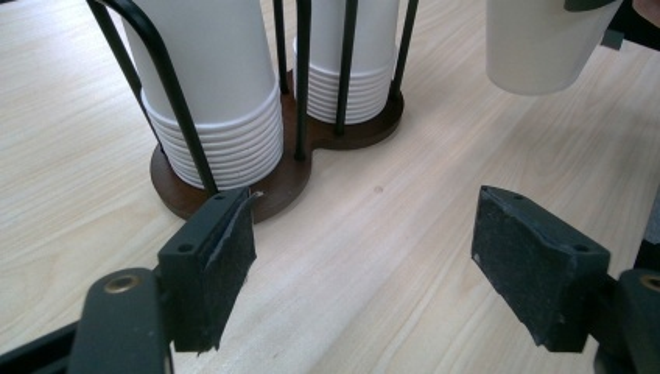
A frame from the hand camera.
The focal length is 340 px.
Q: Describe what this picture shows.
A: A gripper with two dark jaws is over a light wood-grain table, with stacks of white cups in a dark rack behind it and another pale cup at the upper right.
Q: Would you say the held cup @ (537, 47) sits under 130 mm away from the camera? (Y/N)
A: N
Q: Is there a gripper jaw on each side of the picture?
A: Yes, one on each side.
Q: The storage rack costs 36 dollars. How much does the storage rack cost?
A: The storage rack costs 36 dollars.
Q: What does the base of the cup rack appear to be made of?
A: It appears to be made of dark brown wood.
